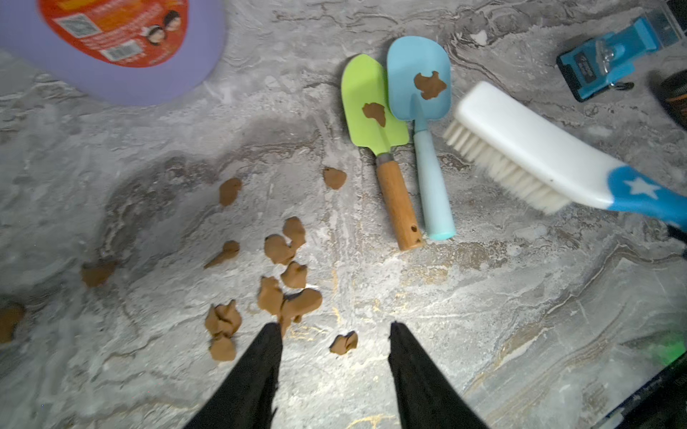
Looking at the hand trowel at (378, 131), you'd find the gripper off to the left in this shot.
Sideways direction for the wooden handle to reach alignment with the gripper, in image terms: left.
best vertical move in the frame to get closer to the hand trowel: up
